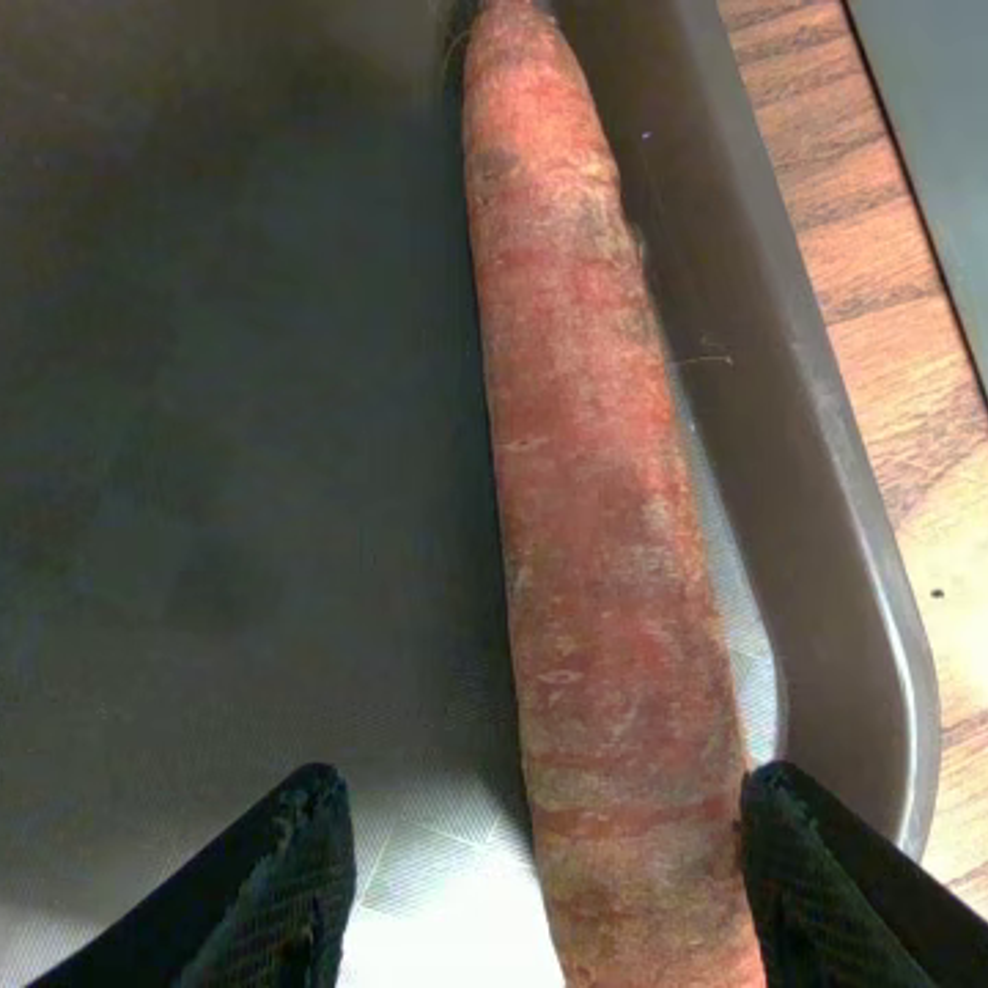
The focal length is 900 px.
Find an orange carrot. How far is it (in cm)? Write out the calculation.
Pixel: (632, 750)
Endpoints: (500, 504), (691, 485)
Span in pixels = √((691 − 500)² + (504 − 485)²) = 192 px
Actual span ≈ 2.2 cm
Distance from the camera = focal length × actual span / span in pixels = 900 × 2.2 / 192 = 10.3 cm
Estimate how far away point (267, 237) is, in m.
0.110
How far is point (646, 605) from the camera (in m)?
0.096
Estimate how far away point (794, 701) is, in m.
0.123
